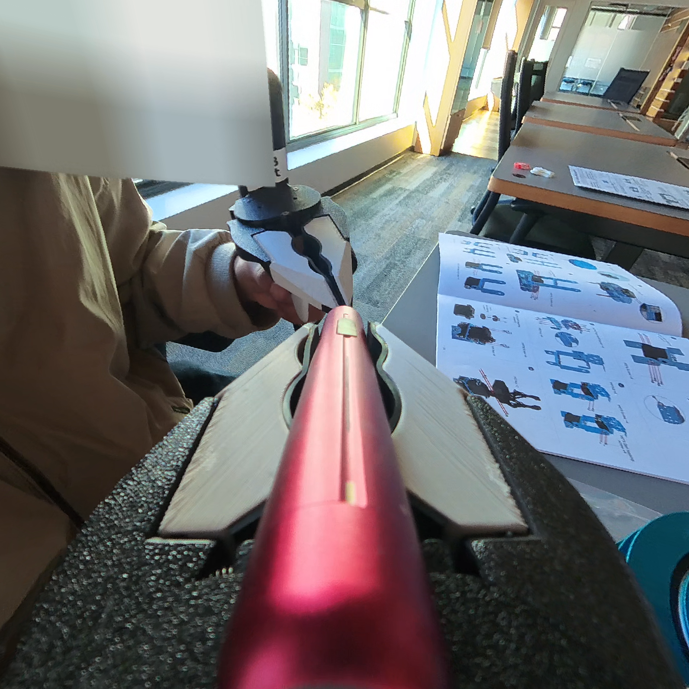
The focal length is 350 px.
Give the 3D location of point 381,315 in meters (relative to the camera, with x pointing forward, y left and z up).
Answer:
(1.720, -0.185, 0.136)

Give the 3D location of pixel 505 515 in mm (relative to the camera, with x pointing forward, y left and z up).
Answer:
(63, -30, -32)

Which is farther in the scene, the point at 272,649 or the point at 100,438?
the point at 100,438

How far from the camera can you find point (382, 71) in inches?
146.67

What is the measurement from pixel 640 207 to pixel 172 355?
1424 mm

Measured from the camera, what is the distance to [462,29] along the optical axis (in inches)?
143.64

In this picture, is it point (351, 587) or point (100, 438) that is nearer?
point (351, 587)

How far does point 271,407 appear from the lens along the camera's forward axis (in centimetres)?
9.0

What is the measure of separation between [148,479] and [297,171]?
2.63 meters

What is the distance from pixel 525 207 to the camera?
1.24 m

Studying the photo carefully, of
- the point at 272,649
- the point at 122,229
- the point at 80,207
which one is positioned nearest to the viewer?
the point at 272,649

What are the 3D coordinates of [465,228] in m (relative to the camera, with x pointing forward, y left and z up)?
(2.671, -0.917, 0.864)

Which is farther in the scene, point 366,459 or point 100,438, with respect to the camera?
point 100,438

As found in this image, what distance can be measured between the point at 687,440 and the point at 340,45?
3.63 meters

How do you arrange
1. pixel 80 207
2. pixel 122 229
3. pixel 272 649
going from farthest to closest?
pixel 122 229 > pixel 80 207 > pixel 272 649

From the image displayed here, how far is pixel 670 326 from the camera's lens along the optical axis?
0.41m

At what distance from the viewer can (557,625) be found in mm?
45

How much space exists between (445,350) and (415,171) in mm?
3945

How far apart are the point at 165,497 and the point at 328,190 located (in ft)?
10.23

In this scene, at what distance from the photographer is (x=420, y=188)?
337.0 centimetres

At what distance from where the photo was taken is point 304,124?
9.325ft

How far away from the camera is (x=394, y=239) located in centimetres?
241.8

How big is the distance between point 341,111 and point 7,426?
3.71m
